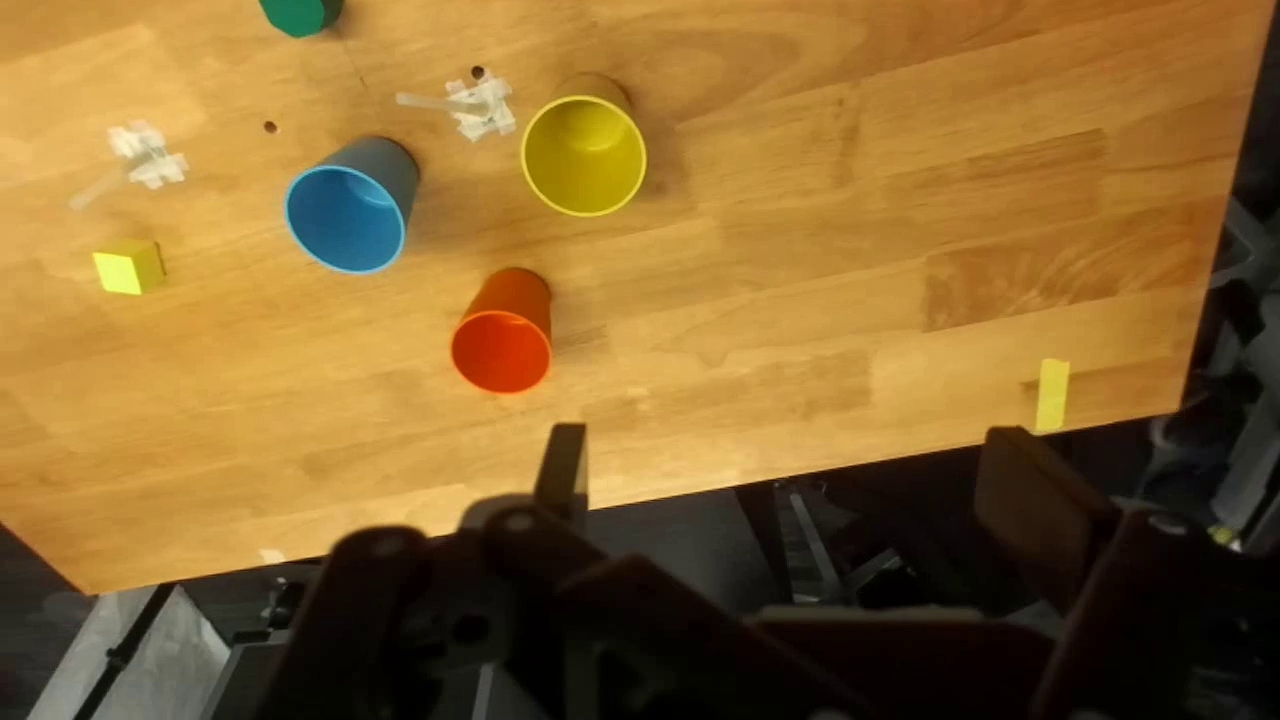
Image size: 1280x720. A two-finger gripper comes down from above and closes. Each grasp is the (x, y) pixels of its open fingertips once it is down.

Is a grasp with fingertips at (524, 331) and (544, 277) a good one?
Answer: Yes

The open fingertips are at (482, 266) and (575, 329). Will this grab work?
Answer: Yes

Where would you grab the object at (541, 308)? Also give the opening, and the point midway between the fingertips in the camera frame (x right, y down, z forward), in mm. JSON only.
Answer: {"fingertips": [[459, 279], [570, 326]], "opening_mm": 89, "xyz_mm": [-95, -46, 551]}

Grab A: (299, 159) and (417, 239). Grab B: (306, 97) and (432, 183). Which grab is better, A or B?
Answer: A

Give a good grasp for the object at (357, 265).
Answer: [[299, 158], [415, 242]]

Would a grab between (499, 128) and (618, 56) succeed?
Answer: No

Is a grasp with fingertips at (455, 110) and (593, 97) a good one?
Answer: No

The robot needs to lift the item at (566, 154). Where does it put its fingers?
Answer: [[519, 124], [654, 157]]

